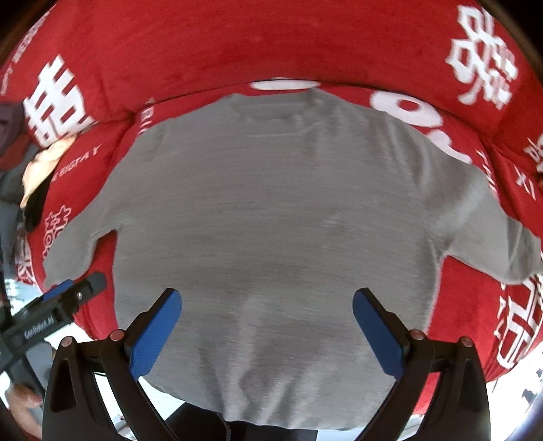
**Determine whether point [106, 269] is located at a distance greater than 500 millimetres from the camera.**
No

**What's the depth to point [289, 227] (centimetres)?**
About 21.5 centimetres from the camera.

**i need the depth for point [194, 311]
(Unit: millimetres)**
Estimated at 213 millimetres.

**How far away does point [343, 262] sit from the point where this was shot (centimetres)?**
Looks like 19.8 centimetres.

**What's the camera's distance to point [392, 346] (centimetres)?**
I'd estimate 6.3 centimetres.

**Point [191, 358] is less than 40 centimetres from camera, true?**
Yes

